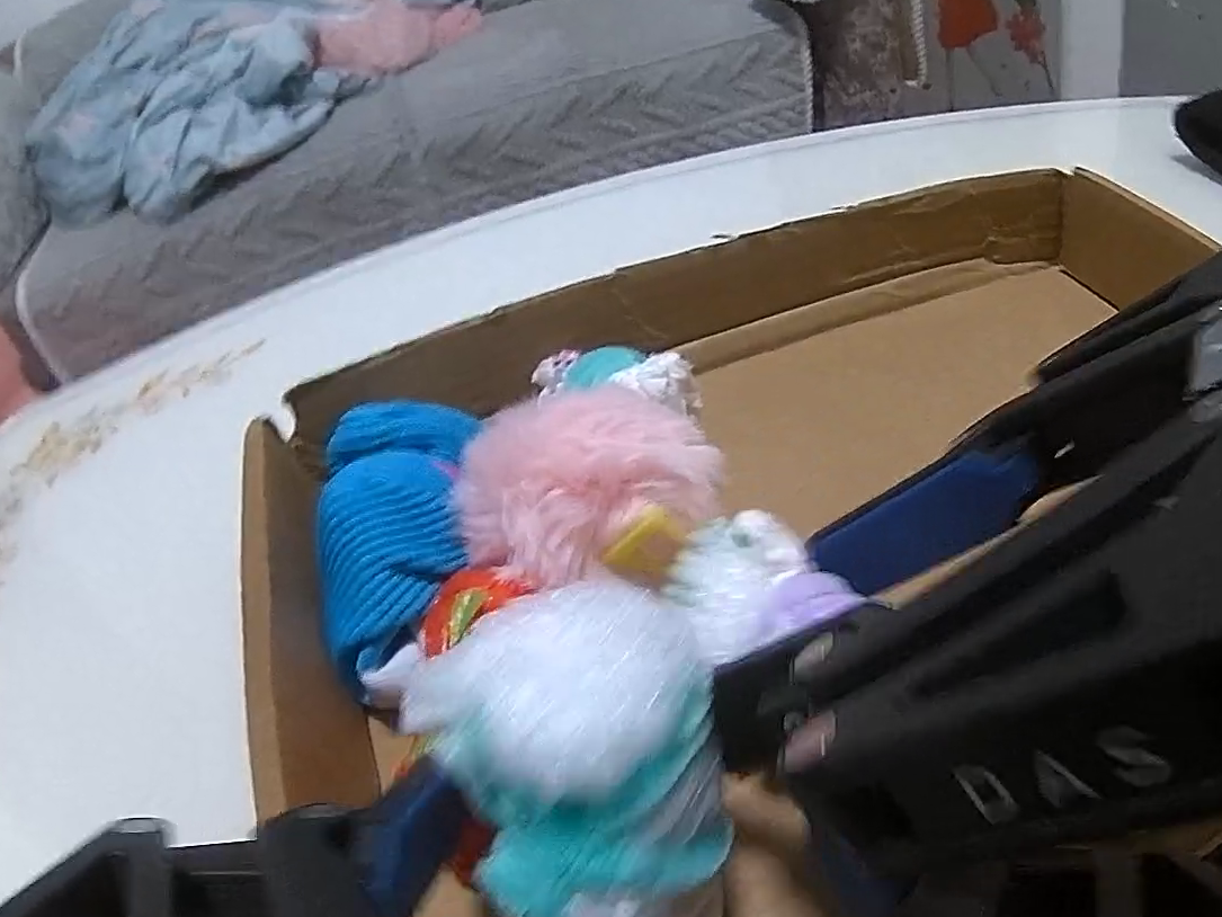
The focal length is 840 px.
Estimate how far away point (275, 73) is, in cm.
91.4
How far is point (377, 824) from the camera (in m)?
0.112
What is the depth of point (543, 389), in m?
0.268
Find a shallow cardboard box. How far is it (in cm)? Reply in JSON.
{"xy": [845, 343], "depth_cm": 29.0}
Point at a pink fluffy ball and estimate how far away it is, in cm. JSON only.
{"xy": [563, 470], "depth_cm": 19.0}
